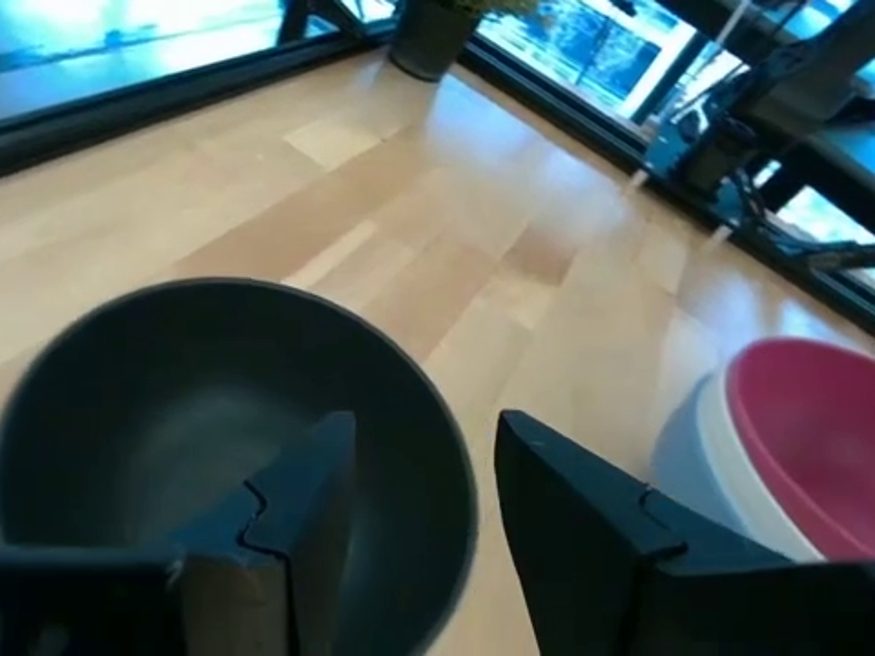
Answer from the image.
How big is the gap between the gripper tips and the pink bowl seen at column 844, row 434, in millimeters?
around 345 millimeters

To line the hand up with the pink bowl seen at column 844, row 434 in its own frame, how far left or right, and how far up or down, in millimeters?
258 millimeters right, then 112 millimeters down

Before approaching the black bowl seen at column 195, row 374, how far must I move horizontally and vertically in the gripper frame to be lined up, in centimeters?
8.3 centimeters left, then 4.2 centimeters down

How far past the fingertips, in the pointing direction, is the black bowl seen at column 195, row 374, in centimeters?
around 12.3 centimeters

